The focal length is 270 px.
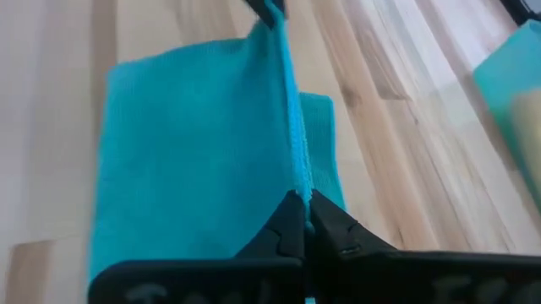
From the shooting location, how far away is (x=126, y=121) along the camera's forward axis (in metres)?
0.170

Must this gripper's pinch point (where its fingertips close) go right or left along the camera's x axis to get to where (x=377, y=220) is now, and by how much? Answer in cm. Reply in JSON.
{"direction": "right", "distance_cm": 7.0}

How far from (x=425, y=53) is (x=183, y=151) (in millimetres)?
303

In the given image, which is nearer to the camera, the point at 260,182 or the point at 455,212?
the point at 260,182

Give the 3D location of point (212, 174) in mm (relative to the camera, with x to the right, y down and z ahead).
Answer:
(-36, 13, 169)

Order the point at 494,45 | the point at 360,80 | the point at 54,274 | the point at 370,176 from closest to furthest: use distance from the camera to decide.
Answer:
the point at 54,274
the point at 370,176
the point at 360,80
the point at 494,45

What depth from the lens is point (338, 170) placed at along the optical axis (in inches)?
8.40

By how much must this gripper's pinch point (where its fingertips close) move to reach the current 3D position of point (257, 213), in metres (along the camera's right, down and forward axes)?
(-0.019, 0.017, 0.053)

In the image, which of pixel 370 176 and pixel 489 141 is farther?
pixel 489 141

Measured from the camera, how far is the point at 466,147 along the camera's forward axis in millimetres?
277

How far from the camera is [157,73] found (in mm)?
187

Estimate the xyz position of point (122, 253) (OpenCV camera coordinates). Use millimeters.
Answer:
(-78, 53, 143)

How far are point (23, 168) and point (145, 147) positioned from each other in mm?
62

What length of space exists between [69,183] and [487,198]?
334 mm

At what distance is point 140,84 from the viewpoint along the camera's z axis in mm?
181

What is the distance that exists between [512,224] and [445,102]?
0.134 metres

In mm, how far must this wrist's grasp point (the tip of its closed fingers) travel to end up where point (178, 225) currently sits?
81

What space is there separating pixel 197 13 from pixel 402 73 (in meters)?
0.214

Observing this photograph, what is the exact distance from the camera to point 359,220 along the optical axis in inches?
7.93

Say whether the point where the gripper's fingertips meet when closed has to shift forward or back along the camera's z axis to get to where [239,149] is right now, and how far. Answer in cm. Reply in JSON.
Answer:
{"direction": "forward", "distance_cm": 6.6}

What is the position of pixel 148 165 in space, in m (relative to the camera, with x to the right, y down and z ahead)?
(-0.074, 0.008, 0.164)

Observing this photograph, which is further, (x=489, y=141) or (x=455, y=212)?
(x=489, y=141)

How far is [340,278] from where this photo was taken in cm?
6.1

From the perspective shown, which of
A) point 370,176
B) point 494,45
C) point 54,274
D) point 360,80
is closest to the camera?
point 54,274

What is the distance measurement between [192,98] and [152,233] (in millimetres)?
89

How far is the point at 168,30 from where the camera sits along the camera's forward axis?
0.214m

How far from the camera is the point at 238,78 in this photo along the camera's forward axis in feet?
0.629
